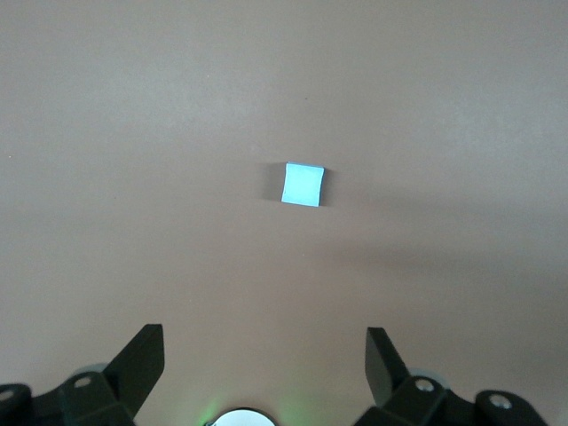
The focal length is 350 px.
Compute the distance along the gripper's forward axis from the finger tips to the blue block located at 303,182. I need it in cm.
Around 42.7 cm
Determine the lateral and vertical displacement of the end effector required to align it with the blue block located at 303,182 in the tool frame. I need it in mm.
Right by 37 mm / up by 83 mm
